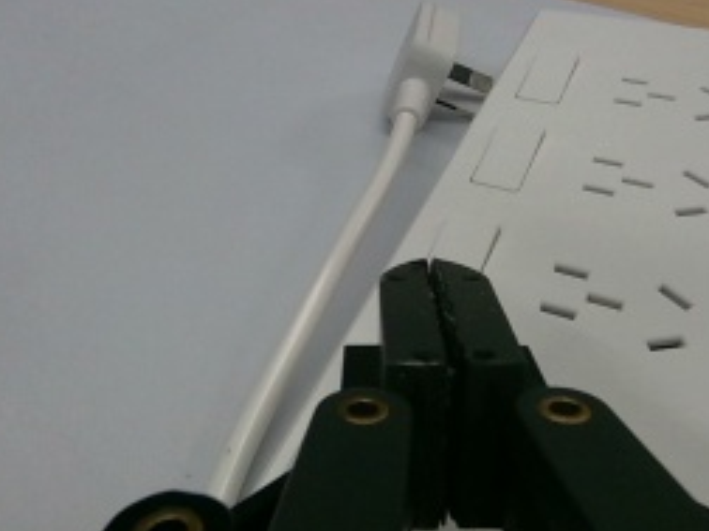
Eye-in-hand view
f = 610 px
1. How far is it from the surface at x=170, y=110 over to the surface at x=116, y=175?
The distance is about 43 mm.
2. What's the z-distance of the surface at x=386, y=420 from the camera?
I'd estimate 67 mm.
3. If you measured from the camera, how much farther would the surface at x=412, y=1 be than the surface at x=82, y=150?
Just about 61 mm.
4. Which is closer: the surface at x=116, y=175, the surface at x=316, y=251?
Going with the surface at x=316, y=251.
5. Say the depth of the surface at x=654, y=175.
Its depth is about 164 mm.
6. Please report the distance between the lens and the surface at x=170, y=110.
258 mm or so.
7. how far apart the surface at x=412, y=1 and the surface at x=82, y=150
The distance is about 172 mm.
